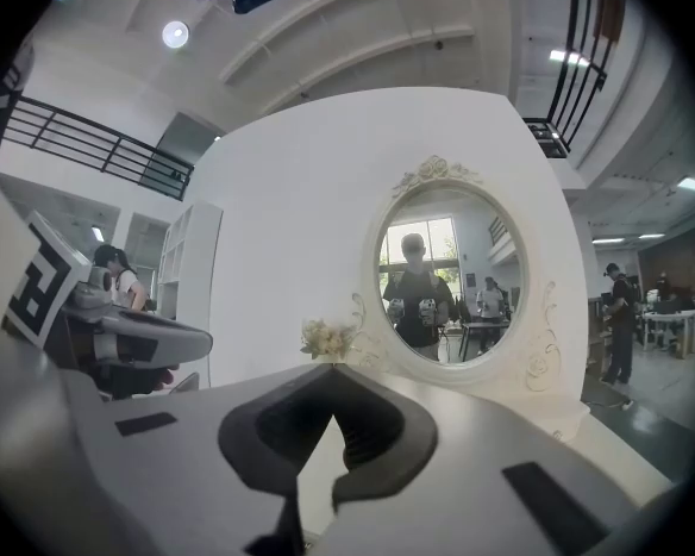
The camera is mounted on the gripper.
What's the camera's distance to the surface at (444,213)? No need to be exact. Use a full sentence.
The z-distance from the camera to the surface at (444,213) is 534 millimeters.
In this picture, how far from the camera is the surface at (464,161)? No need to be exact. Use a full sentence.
Looking through the camera, the surface at (464,161) is about 497 millimeters away.
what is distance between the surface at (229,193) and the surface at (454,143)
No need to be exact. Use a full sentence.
The segment joining the surface at (229,193) and the surface at (454,143) has a length of 1590 millimeters.
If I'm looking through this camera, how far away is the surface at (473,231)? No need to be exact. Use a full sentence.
The surface at (473,231) appears at a camera distance of 491 millimeters.
